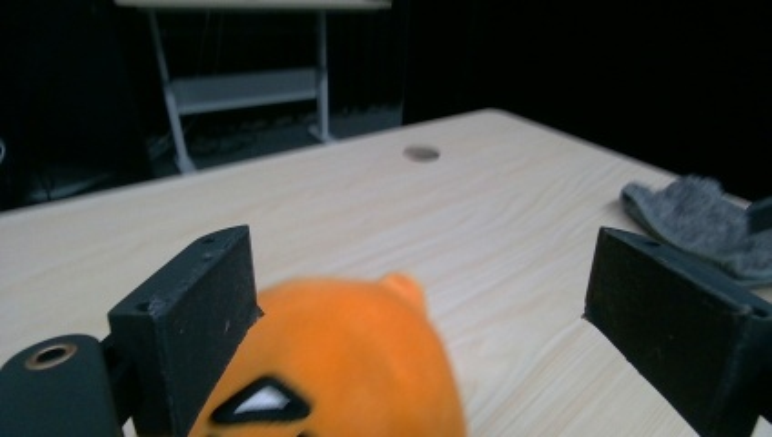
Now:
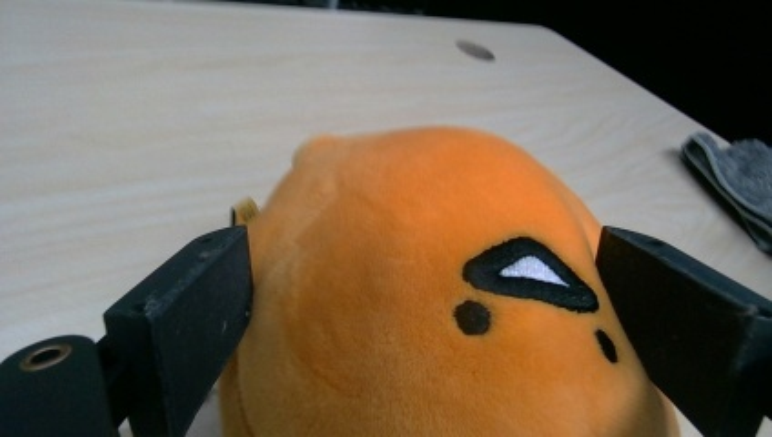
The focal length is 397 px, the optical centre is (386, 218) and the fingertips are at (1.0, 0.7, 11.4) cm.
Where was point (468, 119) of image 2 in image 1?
[410, 223]
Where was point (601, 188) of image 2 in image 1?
[539, 259]
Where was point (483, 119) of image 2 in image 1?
[425, 219]
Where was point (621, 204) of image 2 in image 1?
[559, 270]
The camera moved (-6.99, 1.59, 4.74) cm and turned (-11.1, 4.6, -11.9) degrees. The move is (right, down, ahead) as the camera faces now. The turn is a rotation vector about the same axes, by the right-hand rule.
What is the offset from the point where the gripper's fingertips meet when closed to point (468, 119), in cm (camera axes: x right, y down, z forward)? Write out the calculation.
Same point in image 1: (410, 223)
Lens distortion: small
Corrected for the turn = (410, 223) rotated by (11.1, -4.6, 11.9) degrees = (385, 147)
Parallax in x = 385 - 468 = -83 px
Pixels from centre = 385 - 386 = -1 px
Depth = (focal length * move right - pixels from centre * move ahead) / parallax = (397 * (-6.99) - (-1) * 4.74) / (-83) = (-2775.03 - (-4.74)) / (-83) = -2770.29 / (-83) = 33.4 cm
Right of the camera = (x - centre x) * depth / focal length = (468 - 386) * 33.4 / 397 = 6.9 cm
Down from the camera = (y - centre y) * depth / focal length = (119 - 218) * 33.4 / 397 = -8.3 cm
From the fingertips = (right, down, depth) - fingertips = (6.9, -8.3, 33.4) - (1.0, 0.7, 11.4) = (5.9, -9.0, 22.0) cm
If I closed now, would that point be between the fingertips? no
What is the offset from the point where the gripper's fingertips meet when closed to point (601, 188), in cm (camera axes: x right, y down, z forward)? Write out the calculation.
Same point in image 1: (539, 259)
Lens distortion: small
Corrected for the turn = (539, 259) rotated by (11.1, -4.6, 11.9) degrees = (499, 209)
Parallax in x = 499 - 601 = -102 px
Pixels from centre = 499 - 386 = 113 px
Depth = (focal length * move right - pixels from centre * move ahead) / parallax = (397 * (-6.99) - 113 * 4.74) / (-102) = (-2775.03 - 535.62) / (-102) = -3310.65 / (-102) = 32.5 cm
Right of the camera ≈ 17.8 cm
Down from the camera ≈ -2.5 cm
From the fingertips = (right, down, depth) - fingertips = (17.8, -2.5, 32.5) - (1.0, 0.7, 11.4) = (16.8, -3.2, 21.1) cm
If I closed now, would that point be between the fingertips? no
